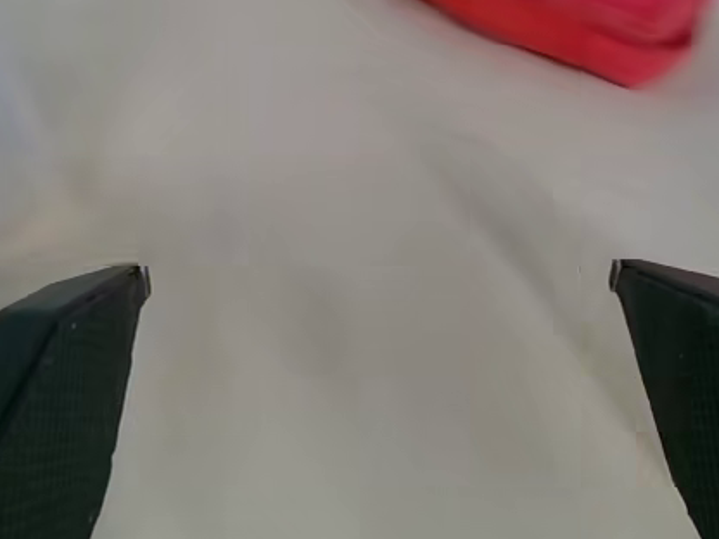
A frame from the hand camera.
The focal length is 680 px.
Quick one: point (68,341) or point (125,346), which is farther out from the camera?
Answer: It would be point (125,346).
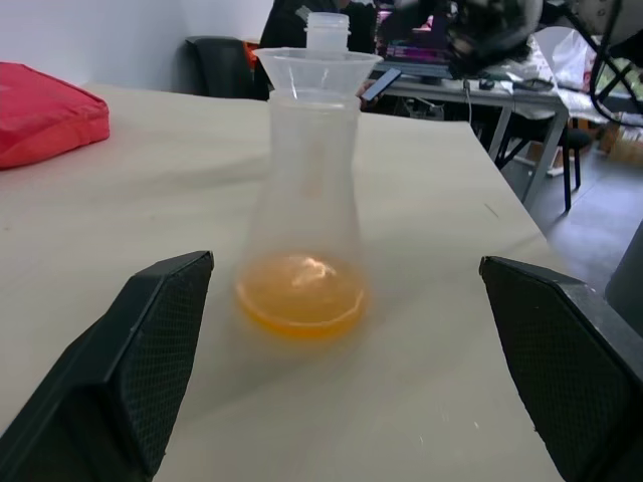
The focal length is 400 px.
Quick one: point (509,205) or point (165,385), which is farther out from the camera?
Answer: It would be point (509,205).
